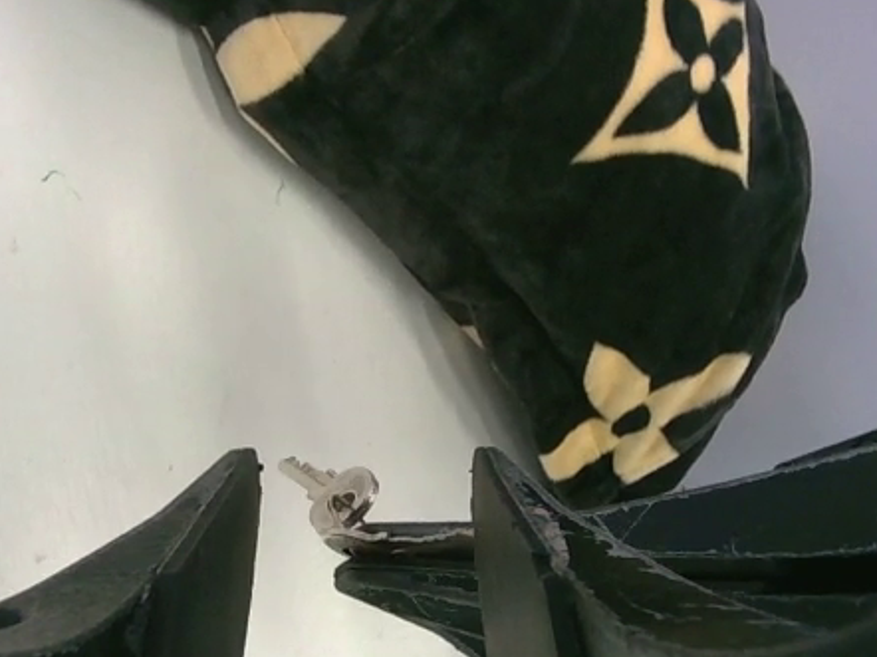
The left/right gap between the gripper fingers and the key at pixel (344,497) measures 0.5 centimetres to the left.
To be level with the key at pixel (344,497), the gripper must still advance 1.4 centimetres.
